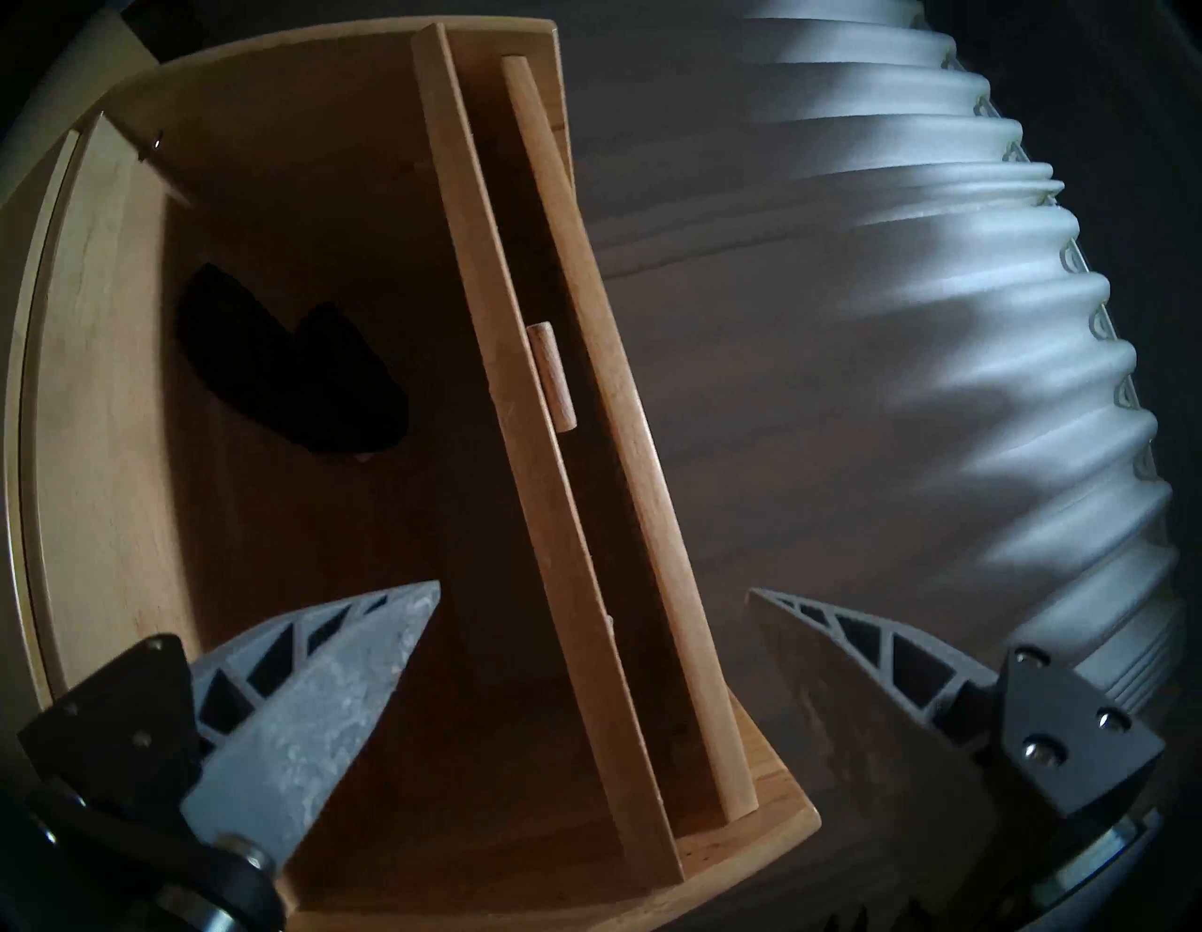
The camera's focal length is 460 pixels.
The socks is how far from the camera? Report lengths in mm. Answer: Roughly 252 millimeters.
How wide does the socks measure? Report lengths in mm. Answer: Probably around 151 millimeters.
